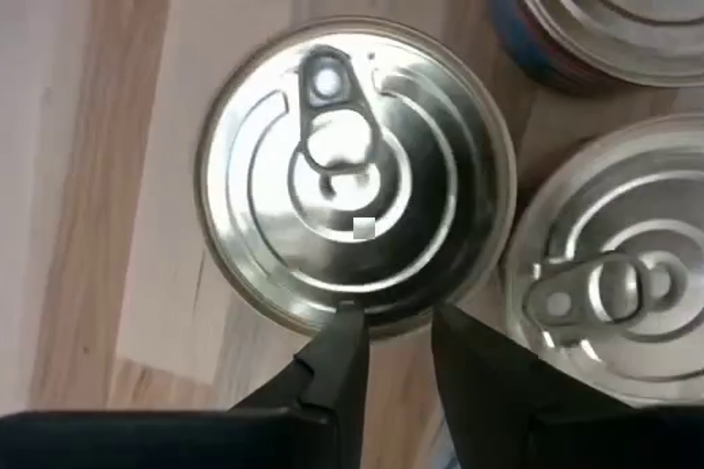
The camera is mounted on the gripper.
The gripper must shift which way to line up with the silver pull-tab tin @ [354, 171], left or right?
I'm going with left.
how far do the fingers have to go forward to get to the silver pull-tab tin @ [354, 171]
3.2 centimeters more.
